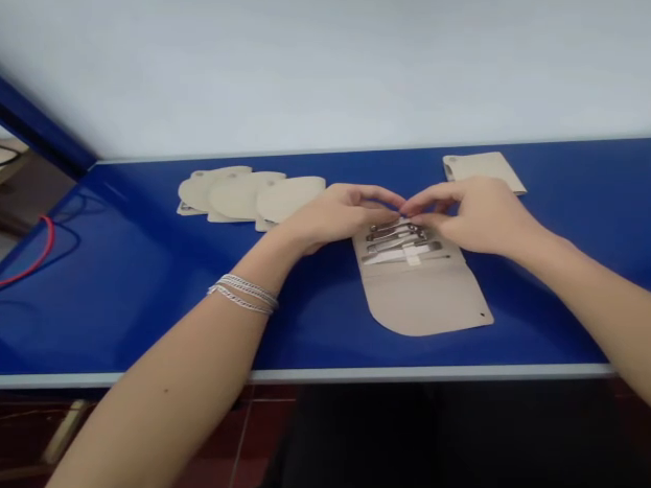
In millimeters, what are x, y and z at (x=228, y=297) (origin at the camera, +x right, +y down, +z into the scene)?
(-70, 54, 257)

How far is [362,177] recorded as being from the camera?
19.43 inches

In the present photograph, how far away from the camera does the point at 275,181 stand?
430 mm

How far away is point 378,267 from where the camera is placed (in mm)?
316

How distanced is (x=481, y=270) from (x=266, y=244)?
0.631 feet

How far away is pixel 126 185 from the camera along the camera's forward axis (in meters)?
0.591

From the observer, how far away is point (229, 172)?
0.460 meters

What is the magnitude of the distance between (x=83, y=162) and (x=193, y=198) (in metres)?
0.233

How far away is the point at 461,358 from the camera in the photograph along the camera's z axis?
0.783 feet

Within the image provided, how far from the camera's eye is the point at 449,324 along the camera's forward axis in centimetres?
25.6

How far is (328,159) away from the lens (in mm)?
506

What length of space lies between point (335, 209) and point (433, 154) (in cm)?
26.2

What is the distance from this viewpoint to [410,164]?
0.473 m

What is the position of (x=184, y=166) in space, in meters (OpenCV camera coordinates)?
(-0.208, -0.156, 0.563)

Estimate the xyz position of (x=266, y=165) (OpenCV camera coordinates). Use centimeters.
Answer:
(-8.3, -15.4, 52.9)
